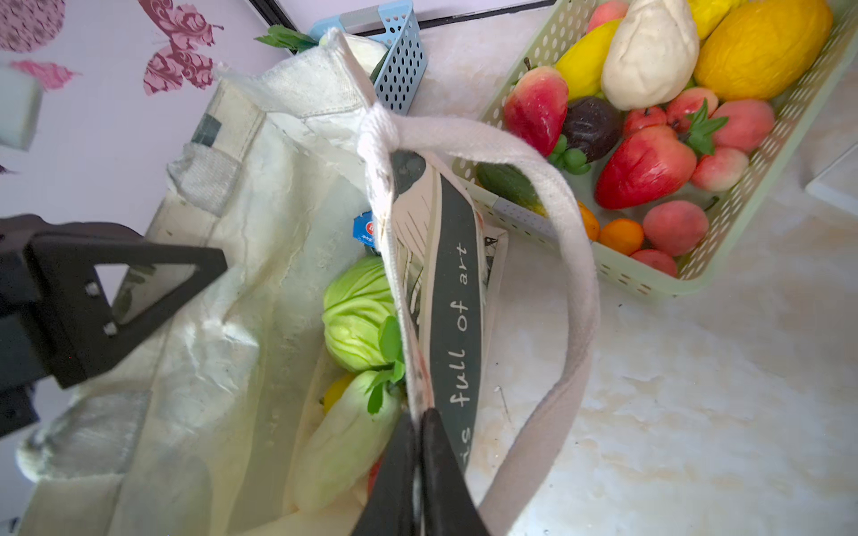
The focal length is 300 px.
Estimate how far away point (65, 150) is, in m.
0.453
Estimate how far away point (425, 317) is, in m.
0.186
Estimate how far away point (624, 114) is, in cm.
28.7
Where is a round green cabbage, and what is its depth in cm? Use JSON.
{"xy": [359, 298], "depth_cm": 24.4}
